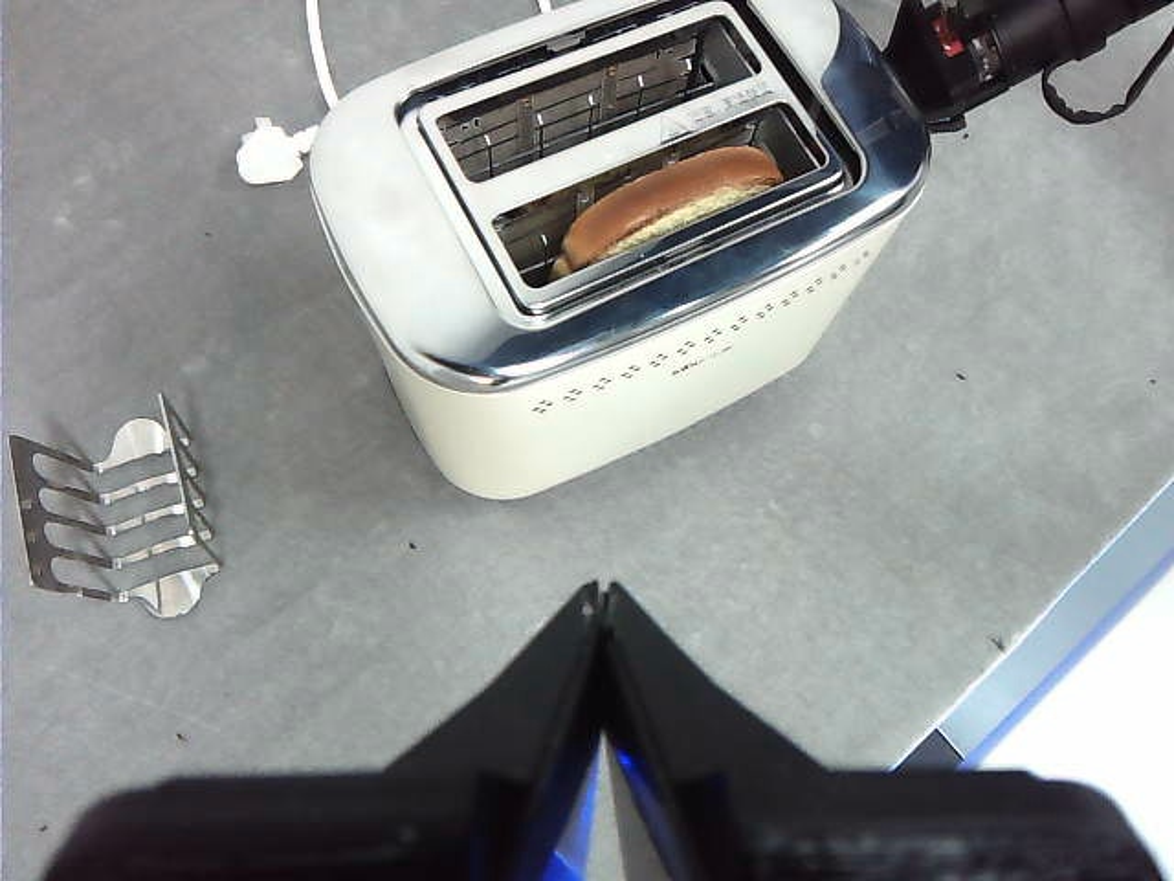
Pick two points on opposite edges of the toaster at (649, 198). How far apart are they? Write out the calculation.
Physical size ≈ 25.0 cm
Opposite edges: (368, 327), (899, 85)
Size in the image = √((899 − 368)² + (327 − 85)²) = 584 px
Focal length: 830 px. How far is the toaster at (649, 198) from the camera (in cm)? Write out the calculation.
Depth = focal length × physical size / size in the image = 830 × 25.0 / 584 = 35.5 cm
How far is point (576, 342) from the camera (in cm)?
31.4
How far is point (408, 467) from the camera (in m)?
0.481
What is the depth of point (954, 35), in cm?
36.9
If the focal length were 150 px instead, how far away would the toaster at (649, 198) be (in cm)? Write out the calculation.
Depth = focal length × physical size / size in the image = 150 × 25.0 / 584 = 6.4 cm
